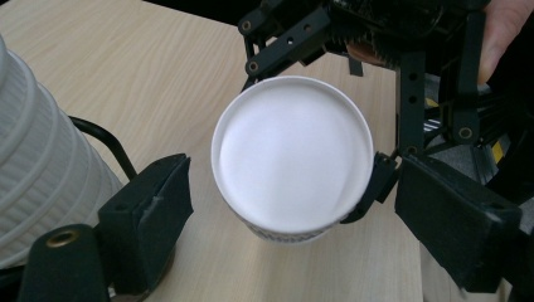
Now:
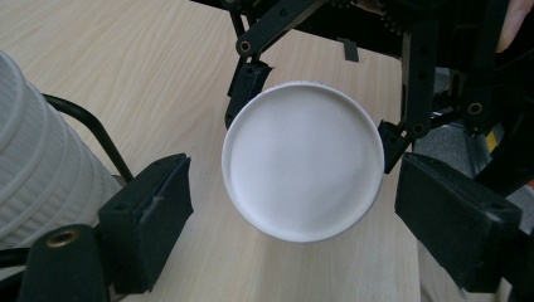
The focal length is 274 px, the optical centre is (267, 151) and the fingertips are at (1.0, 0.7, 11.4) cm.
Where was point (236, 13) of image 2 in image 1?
[249, 40]
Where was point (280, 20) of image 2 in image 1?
[287, 46]
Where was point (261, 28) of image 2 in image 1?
[269, 52]
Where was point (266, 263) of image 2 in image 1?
[271, 275]
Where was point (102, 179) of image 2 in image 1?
[110, 184]
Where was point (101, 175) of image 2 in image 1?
[109, 180]
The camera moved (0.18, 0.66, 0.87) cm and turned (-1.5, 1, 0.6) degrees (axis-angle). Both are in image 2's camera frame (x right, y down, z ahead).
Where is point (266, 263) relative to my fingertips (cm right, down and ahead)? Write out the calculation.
In image 1: (271, 275)
Lens distortion: small
Corrected for the turn = (271, 275) rotated by (1.5, -1, -0.6) degrees = (267, 266)
Shift in y = 266 - 263 = 3 px, too small to triangulate
Depth ~ 23.3 cm
Right of the camera = (x - centre x) * depth / focal length = (266 - 267) * 23.3 / 274 = -0.1 cm
Down from the camera = (y - centre y) * depth / focal length = (263 - 151) * 23.3 / 274 = 9.5 cm
Offset = (right, down, depth) - fingertips = (-0.1, 9.5, 23.3) - (1.0, 0.7, 11.4) = (-1.1, 8.8, 11.9) cm
Between the fingers? no
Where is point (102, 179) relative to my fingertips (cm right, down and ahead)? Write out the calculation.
In image 1: (110, 184)
Lens distortion: small
Corrected for the turn = (110, 184) rotated by (1.5, -1, -0.6) degrees = (104, 179)
Shift in x = 104 - 102 = 2 px, too small to triangulate
Depth ~ 15.4 cm
Right of the camera = (x - centre x) * depth / focal length = (102 - 267) * 15.4 / 274 = -9.3 cm
Down from the camera = (y - centre y) * depth / focal length = (179 - 151) * 15.4 / 274 = 1.6 cm
Offset = (right, down, depth) - fingertips = (-9.3, 1.6, 15.4) - (1.0, 0.7, 11.4) = (-10.3, 0.9, 4.0) cm
Between the fingers? no
